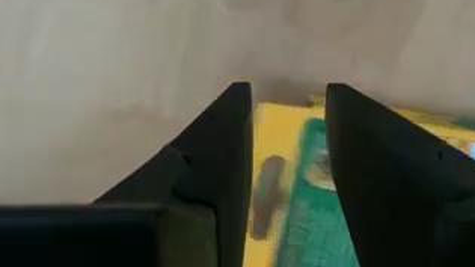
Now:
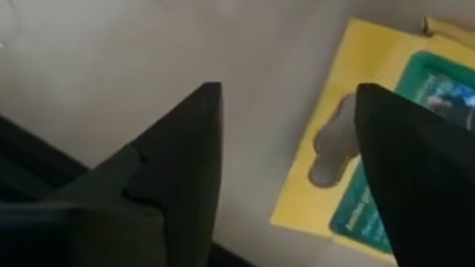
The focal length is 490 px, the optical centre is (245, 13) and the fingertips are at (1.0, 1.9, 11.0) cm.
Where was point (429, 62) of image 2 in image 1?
[315, 125]
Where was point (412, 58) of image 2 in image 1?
[304, 124]
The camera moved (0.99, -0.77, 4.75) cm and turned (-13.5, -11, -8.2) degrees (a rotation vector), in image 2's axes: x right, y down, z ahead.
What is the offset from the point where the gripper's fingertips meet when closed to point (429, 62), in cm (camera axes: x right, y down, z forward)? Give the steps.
In image 1: (315, 125)
Lens distortion: small
Corrected for the turn = (315, 125) rotated by (13.5, 11, 8.2) degrees = (403, 26)
Disparity in y = 26 − 62 = -36 px
Pixels from centre = 26 − 13 = 13 px
Depth = (focal length × move down − pixels from centre × move ahead) ÷ disparity = (490 × (-0.77) − 13 × 4.75) ÷ (-36) = (-377.3 − 61.75) ÷ (-36) = -439.05 ÷ (-36) = 12.2 cm
Right of the camera = (x − centre x) × depth ÷ focal length = (429 − 245) × 12.2 ÷ 490 = 4.6 cm
Down from the camera = (y − centre y) × depth ÷ focal length = (62 − 13) × 12.2 ÷ 490 = 1.2 cm
From the fingertips = (right, down, depth) − fingertips = (4.6, 1.2, 12.2) − (1.0, 1.9, 11.0) = (3.6, -0.7, 1.2) cm
Is that point where the fingertips would close? maybe
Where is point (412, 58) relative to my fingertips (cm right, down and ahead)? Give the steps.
In image 1: (304, 124)
Lens distortion: small
Corrected for the turn = (304, 124) rotated by (13.5, 11, 8.2) degrees = (391, 23)
Disparity in y = 23 − 58 = -35 px
Pixels from centre = 23 − 13 = 10 px
Depth = (focal length × move down − pixels from centre × move ahead) ÷ disparity = (490 × (-0.77) − 10 × 4.75) ÷ (-35) = (-377.3 − 47.5) ÷ (-35) = -424.8 ÷ (-35) = 12.1 cm
Right of the camera = (x − centre x) × depth ÷ focal length = (412 − 245) × 12.1 ÷ 490 = 4.1 cm
Down from the camera = (y − centre y) × depth ÷ focal length = (58 − 13) × 12.1 ÷ 490 = 1.1 cm
From the fingertips = (right, down, depth) − fingertips = (4.1, 1.1, 12.1) − (1.0, 1.9, 11.0) = (3.1, -0.8, 1.1) cm
Is that point where the fingertips would close? maybe
